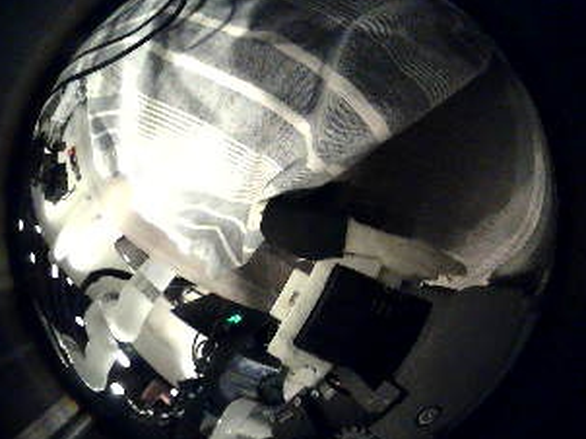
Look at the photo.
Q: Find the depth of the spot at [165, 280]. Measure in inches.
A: about 12.0in
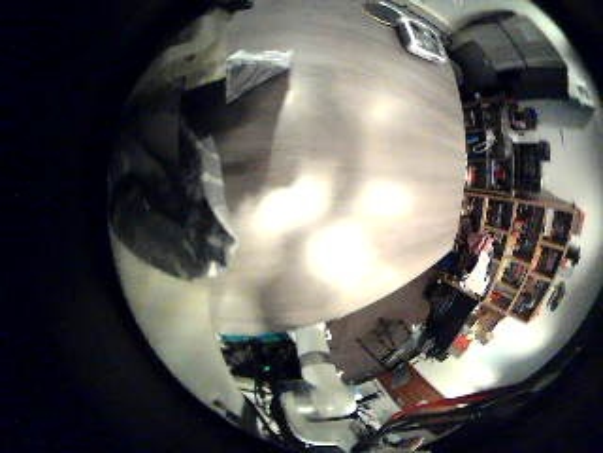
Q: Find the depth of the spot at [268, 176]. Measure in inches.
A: about 8.2in
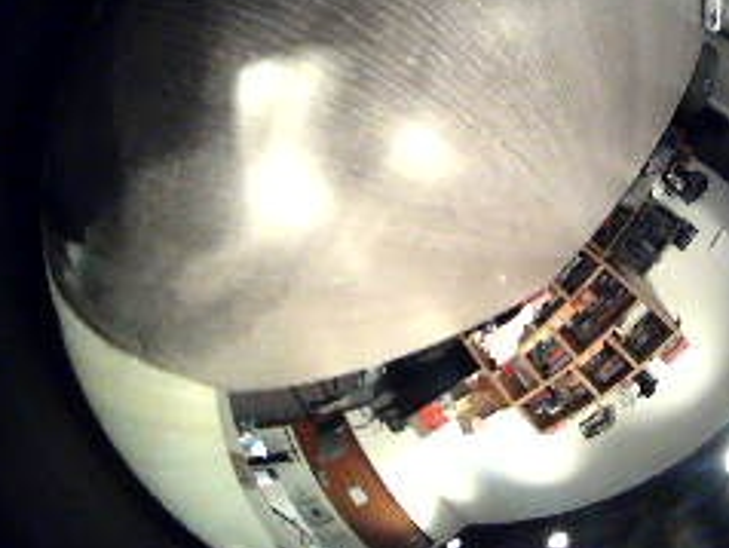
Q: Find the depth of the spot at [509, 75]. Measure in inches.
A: about 1.9in
